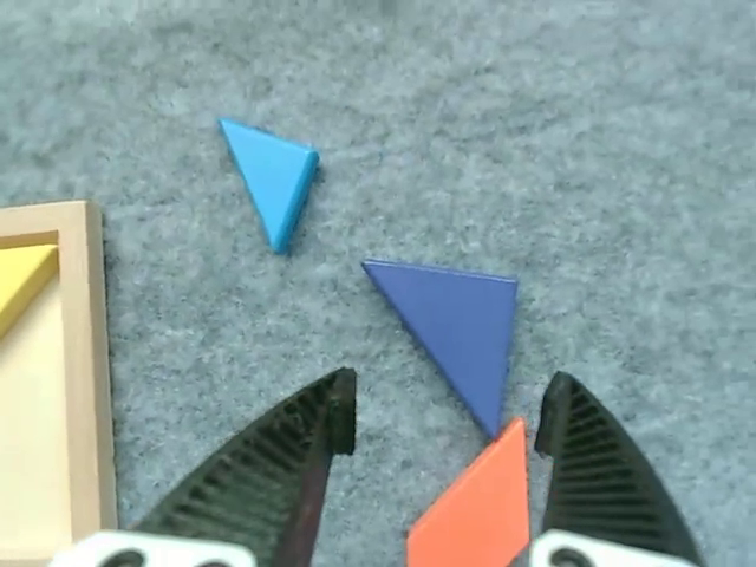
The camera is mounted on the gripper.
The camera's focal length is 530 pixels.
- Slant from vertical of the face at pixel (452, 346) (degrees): 88 degrees
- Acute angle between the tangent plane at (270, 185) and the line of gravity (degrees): 88 degrees
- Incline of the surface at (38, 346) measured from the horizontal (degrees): 2 degrees
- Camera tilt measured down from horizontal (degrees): 81 degrees
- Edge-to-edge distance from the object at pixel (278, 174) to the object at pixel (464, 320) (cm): 2.5 centimetres
